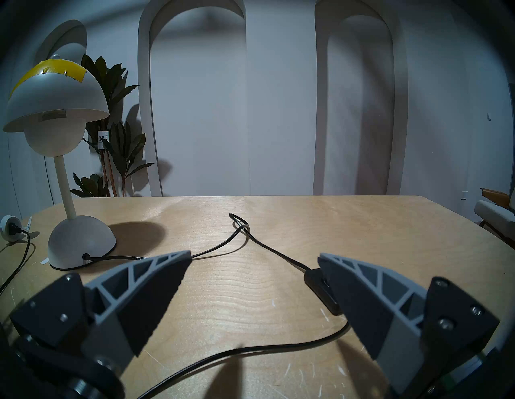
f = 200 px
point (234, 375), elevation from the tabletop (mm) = 0
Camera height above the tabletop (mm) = 165
